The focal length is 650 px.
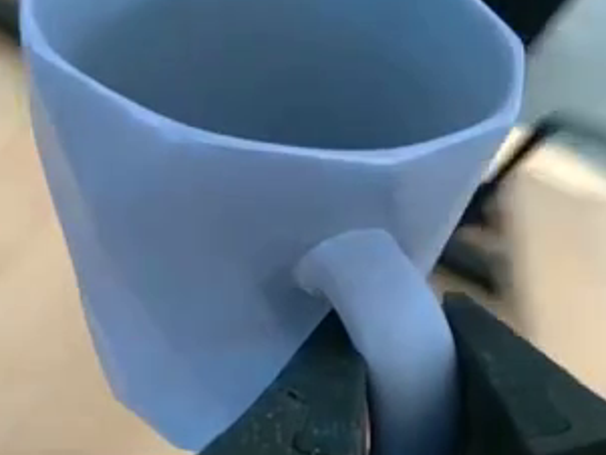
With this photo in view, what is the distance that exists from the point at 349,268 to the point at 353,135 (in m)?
0.07

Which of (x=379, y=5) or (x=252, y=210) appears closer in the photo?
(x=252, y=210)

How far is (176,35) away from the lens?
14.8 centimetres

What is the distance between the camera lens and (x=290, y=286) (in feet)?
0.34

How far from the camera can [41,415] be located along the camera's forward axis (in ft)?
0.96

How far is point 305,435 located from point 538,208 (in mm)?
232

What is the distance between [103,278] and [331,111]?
0.233ft

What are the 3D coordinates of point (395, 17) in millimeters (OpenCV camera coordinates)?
(21, -47, 147)

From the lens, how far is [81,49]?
13.0cm

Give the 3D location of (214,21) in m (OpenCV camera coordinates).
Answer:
(-0.020, -0.047, 0.150)

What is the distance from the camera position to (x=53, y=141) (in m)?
0.11

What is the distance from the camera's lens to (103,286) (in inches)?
4.94

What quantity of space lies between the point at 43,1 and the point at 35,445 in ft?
0.76

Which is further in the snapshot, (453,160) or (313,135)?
(313,135)

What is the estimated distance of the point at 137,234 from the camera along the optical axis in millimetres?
108

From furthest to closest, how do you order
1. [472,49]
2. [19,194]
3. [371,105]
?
[19,194], [371,105], [472,49]

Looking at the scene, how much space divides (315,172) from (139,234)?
0.04 m

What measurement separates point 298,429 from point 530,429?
0.02 m

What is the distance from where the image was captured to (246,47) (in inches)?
6.12

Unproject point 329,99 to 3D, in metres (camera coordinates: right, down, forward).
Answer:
(0.007, -0.032, 0.161)

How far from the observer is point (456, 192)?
0.10 m

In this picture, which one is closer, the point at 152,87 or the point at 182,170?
the point at 182,170

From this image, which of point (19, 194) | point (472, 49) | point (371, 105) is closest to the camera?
point (472, 49)
